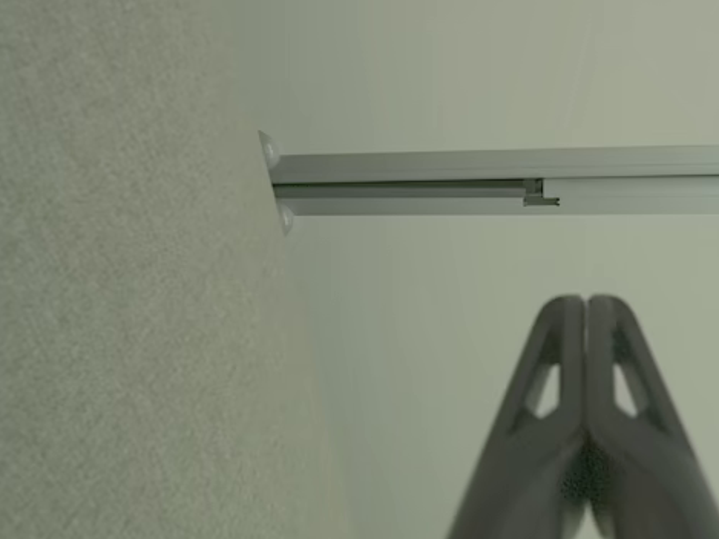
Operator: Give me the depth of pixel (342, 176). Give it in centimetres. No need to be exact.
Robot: 76 cm
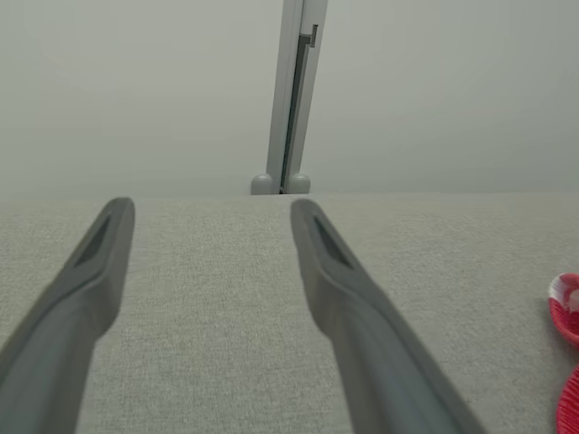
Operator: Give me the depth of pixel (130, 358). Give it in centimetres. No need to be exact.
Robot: 24 cm
